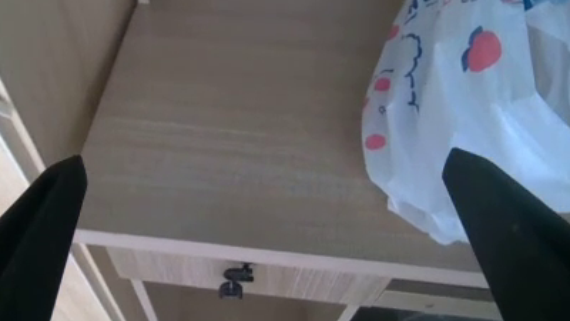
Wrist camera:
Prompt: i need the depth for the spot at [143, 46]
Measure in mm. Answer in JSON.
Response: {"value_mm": 556}

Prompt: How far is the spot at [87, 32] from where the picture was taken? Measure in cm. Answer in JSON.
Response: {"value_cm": 48.3}

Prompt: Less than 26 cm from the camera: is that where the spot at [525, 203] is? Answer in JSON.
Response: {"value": true}

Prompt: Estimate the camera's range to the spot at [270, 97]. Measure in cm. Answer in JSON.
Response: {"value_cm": 52.9}

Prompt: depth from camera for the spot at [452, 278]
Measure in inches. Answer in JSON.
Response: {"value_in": 17.3}

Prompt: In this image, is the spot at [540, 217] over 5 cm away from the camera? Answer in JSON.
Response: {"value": true}

